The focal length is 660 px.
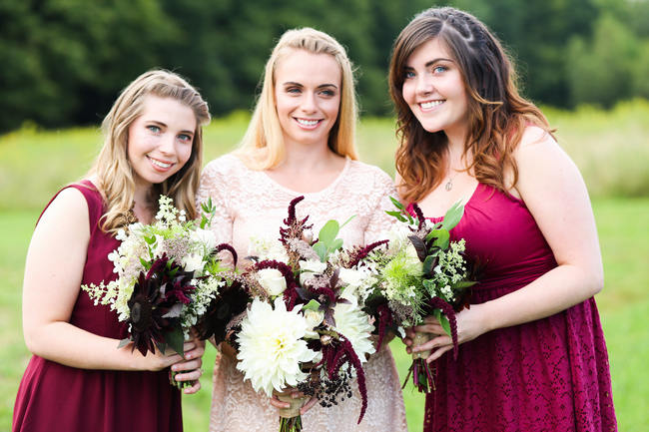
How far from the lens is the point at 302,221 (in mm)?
2910

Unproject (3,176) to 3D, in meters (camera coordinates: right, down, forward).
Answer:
(-7.21, -0.90, 14.85)

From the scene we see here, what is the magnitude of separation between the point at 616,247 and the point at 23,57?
23.6 m

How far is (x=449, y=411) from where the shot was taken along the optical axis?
3453 millimetres

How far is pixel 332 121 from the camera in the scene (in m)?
3.87

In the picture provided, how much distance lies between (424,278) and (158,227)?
1.14 m

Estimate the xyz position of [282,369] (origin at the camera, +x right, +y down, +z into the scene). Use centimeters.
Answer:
(-17, 63, 272)

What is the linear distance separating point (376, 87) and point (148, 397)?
33916 mm

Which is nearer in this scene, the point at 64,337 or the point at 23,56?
the point at 64,337

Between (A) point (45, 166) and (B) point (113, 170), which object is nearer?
(B) point (113, 170)

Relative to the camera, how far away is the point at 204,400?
6273 mm

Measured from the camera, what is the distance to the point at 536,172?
3.21 meters

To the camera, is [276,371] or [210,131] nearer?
[276,371]

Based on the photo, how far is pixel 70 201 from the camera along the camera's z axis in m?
2.99

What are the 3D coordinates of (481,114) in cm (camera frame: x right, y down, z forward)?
(82, -53, 347)

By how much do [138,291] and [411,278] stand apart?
111 centimetres

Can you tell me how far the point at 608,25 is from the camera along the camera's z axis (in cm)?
4644

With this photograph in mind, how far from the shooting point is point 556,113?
22.6 metres

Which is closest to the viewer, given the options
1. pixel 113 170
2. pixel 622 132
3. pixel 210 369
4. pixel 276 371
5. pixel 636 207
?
pixel 276 371

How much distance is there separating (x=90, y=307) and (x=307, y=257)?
3.56 ft

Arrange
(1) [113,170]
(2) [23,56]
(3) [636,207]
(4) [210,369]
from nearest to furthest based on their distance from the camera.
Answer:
(1) [113,170] < (4) [210,369] < (3) [636,207] < (2) [23,56]

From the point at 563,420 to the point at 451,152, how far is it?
1556 millimetres

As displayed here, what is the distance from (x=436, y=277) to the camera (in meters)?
2.78
